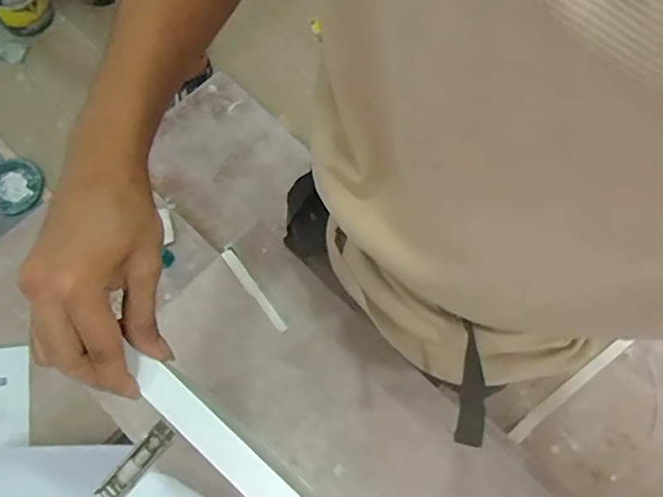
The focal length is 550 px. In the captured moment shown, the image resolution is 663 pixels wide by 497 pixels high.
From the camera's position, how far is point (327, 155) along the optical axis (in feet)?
1.361

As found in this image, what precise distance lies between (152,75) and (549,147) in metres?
0.246

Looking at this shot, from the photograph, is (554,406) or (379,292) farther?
(554,406)

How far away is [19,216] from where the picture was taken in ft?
5.065

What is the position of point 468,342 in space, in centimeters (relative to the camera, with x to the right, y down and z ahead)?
(12.5, 8.6, 50.5)

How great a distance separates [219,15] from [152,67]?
0.260ft

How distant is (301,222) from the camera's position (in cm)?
57.5

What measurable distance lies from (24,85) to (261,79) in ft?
2.340

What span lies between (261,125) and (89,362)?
138.8 cm

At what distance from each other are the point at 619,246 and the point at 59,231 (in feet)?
1.010

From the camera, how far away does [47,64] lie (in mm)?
1679

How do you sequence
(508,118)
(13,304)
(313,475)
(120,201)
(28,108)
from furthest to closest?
(28,108) > (13,304) > (313,475) > (120,201) > (508,118)

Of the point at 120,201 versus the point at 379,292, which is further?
the point at 379,292

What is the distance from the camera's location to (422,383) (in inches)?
28.21

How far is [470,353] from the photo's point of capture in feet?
1.656

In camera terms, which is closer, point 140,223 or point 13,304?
point 140,223

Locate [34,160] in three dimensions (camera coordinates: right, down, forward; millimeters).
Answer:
(-858, -255, 1563)

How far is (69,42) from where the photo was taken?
173.3cm

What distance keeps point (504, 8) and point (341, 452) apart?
1.887ft

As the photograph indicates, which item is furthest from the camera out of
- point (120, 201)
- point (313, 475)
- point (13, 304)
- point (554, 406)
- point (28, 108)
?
point (28, 108)

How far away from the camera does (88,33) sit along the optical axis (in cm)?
177.5

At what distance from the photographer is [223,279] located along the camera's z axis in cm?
73.4

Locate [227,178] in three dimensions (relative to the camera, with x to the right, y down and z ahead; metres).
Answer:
(-0.306, -0.204, 1.598)
